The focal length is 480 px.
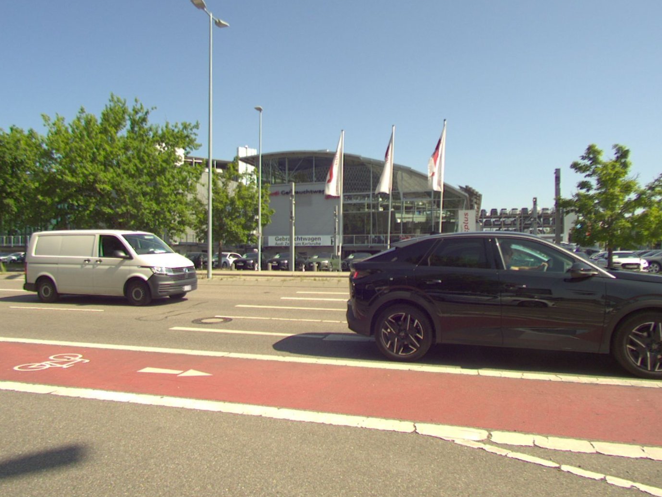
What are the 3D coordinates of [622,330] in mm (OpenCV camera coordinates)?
(3205, 880, 5527)

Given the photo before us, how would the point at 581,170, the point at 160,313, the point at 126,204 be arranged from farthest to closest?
the point at 126,204
the point at 581,170
the point at 160,313

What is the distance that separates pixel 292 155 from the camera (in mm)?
49866

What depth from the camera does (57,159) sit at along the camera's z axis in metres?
33.1

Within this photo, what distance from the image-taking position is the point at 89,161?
33.5 m

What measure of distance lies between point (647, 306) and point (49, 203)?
3406 centimetres

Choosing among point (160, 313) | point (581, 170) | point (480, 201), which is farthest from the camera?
point (480, 201)

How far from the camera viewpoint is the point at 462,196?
45238mm

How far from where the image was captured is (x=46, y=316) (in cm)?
1057

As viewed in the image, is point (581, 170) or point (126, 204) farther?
point (126, 204)

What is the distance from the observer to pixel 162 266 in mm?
12054

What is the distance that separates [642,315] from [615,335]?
34 centimetres

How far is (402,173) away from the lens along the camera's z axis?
157 ft

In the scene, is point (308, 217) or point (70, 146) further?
point (308, 217)

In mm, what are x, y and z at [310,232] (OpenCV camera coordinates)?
(-2195, -1615, 50249)

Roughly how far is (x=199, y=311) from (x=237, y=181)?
2253cm

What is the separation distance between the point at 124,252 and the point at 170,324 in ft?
11.9

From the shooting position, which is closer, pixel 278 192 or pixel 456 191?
pixel 456 191

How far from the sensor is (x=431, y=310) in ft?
20.6

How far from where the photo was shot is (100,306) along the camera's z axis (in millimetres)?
12191

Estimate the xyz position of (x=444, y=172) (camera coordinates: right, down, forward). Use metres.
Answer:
(6.60, -4.37, 28.76)

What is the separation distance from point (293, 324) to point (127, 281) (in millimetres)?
5372

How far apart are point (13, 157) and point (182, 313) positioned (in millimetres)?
32471
